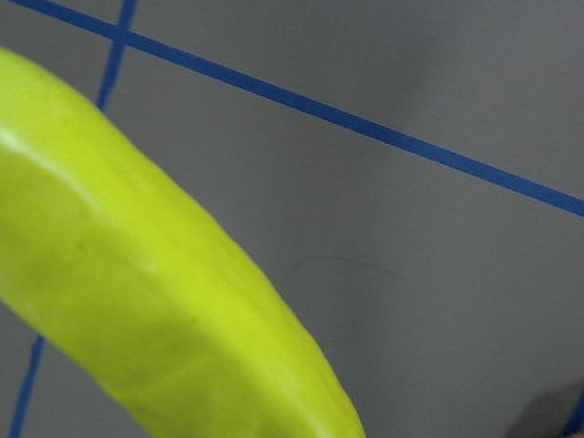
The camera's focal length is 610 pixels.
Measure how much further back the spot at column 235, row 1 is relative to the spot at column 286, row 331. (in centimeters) 32.0 cm.
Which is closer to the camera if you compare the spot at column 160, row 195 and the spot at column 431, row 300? The spot at column 160, row 195.
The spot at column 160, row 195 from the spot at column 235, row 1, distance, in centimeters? 35.5 cm.
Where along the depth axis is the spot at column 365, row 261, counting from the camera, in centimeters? 44.7 cm.
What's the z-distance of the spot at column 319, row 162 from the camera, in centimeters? 44.2 cm.
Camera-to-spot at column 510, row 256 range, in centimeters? 43.3 cm.
